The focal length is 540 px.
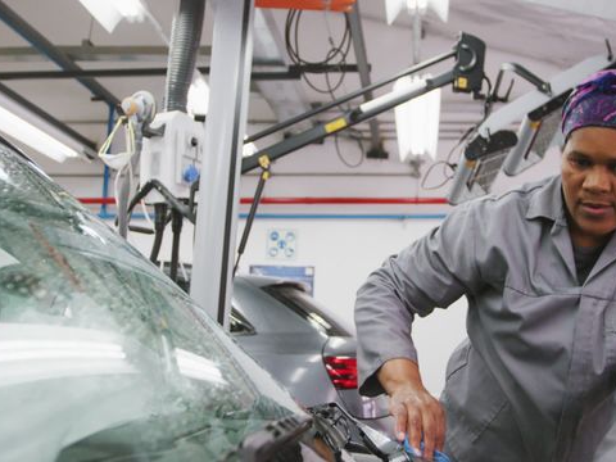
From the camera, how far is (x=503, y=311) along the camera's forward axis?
1380 millimetres

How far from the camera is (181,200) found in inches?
94.6

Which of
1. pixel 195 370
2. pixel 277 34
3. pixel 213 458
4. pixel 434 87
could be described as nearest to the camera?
pixel 213 458

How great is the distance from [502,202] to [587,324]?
1.32ft

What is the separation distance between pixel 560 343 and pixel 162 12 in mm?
5581

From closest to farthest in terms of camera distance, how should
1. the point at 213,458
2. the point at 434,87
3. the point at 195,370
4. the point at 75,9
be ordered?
the point at 213,458
the point at 195,370
the point at 434,87
the point at 75,9

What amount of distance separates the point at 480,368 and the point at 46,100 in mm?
7903

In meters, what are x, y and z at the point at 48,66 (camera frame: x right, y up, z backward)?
(-3.31, 2.11, -7.05)

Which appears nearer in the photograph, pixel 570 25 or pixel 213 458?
pixel 213 458

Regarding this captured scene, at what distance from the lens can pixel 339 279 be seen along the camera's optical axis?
23.9 ft

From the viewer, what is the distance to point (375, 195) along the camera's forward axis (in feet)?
24.3

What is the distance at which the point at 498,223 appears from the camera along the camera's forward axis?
1430mm

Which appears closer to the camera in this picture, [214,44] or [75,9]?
[214,44]

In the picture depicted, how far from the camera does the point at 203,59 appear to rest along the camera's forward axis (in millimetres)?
6110

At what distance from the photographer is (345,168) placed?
758cm

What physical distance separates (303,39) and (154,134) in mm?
4222

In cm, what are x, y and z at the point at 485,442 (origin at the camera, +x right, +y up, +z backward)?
(50, -59, -147)

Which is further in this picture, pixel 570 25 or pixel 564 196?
pixel 570 25

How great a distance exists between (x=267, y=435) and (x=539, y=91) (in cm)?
318

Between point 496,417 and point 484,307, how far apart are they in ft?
0.99

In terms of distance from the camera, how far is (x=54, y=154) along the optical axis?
6.72 meters

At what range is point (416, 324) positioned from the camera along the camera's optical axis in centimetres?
688

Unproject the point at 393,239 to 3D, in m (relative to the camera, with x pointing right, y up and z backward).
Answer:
(1.16, -0.11, -7.23)
